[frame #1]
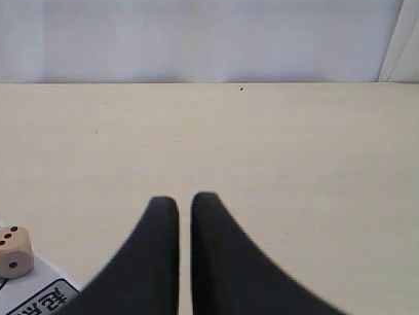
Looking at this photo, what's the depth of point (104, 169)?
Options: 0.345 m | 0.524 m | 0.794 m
0.524 m
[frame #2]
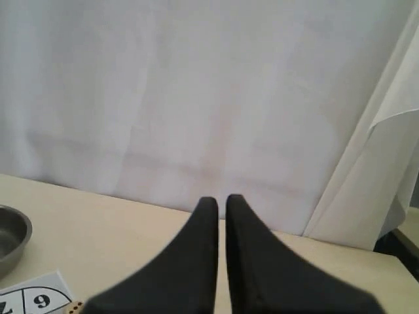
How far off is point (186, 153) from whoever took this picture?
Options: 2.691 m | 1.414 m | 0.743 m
0.743 m
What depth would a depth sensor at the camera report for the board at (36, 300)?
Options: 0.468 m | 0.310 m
0.468 m
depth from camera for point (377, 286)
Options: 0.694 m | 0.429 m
0.694 m
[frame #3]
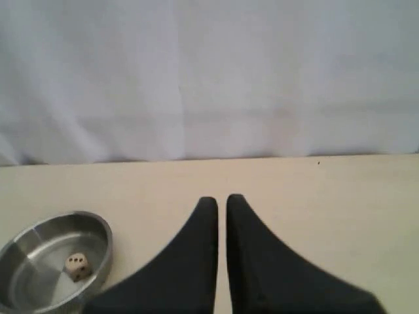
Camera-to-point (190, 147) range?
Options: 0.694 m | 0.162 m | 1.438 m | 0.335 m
0.694 m
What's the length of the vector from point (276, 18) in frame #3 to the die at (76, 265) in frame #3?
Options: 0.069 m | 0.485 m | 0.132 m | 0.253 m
0.485 m
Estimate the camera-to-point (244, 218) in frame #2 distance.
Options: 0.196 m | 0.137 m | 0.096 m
0.096 m
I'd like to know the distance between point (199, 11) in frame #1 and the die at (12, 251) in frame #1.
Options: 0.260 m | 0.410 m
0.410 m
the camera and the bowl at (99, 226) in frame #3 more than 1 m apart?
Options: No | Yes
No
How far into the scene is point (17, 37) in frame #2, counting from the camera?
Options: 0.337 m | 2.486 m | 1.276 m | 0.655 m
0.655 m
